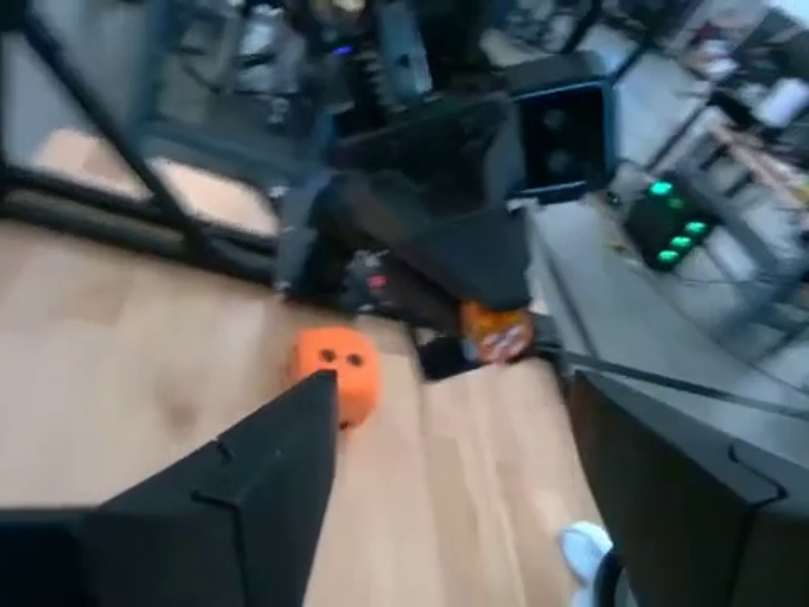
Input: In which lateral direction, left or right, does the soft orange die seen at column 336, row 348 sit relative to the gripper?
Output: left
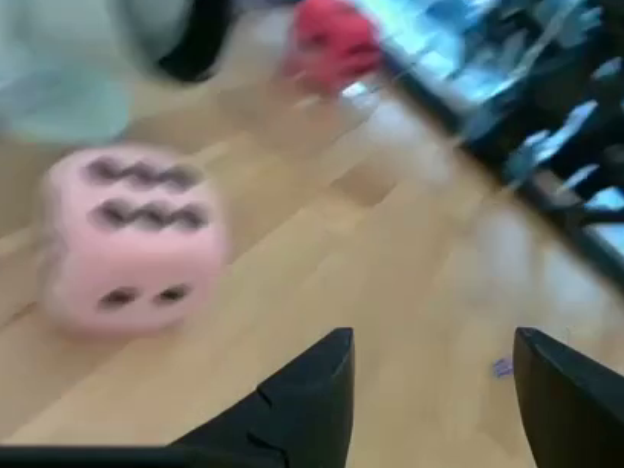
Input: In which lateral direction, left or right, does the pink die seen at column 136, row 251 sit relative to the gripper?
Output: left
